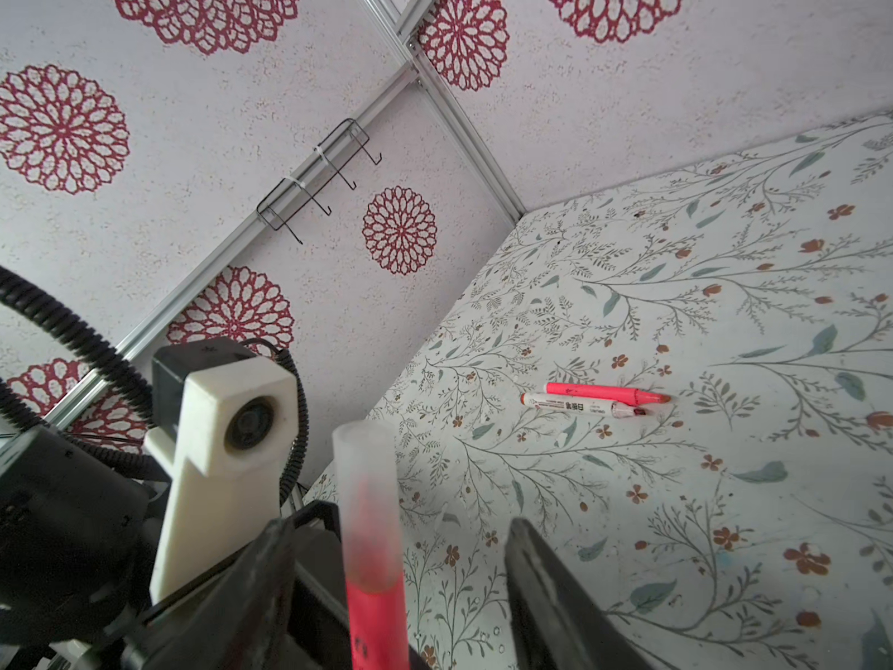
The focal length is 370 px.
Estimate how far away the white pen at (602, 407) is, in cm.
36.1
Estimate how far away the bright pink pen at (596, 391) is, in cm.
34.3
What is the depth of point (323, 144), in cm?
68.5
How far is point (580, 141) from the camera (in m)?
0.657
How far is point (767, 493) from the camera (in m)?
0.238
